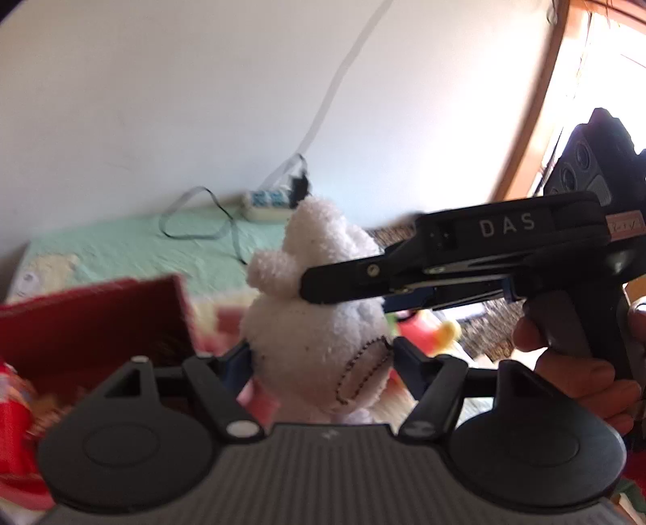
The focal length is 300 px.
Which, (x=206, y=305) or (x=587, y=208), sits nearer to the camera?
(x=587, y=208)

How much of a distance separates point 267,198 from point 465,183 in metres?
0.782

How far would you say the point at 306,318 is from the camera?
124mm

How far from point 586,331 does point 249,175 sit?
2.198ft

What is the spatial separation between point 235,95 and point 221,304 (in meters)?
0.414

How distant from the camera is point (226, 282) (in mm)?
476

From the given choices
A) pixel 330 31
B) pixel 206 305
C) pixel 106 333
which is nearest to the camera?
pixel 106 333

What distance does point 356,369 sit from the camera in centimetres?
12.4

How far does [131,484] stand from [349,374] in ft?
0.326

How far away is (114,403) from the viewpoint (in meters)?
0.057

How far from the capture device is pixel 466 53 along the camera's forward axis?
67.5cm

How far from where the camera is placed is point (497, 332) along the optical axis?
0.796 metres

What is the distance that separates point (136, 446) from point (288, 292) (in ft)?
0.295

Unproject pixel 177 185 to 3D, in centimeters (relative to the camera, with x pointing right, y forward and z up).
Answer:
(-33.5, 56.9, 17.9)

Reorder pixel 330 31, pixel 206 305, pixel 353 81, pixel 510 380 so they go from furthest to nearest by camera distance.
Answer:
pixel 353 81, pixel 330 31, pixel 206 305, pixel 510 380

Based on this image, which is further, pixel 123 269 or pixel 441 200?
pixel 441 200

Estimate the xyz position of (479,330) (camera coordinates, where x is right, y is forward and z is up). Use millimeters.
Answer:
(383, 709, -162)

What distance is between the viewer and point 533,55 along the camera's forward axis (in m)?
0.778

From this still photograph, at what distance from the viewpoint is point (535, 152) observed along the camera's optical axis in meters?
1.079

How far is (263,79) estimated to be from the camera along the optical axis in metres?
0.518

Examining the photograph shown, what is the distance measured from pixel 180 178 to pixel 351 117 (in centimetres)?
42.6

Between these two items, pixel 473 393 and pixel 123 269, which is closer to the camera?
pixel 473 393

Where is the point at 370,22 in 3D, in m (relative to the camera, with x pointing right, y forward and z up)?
(0.086, 0.518, 0.568)
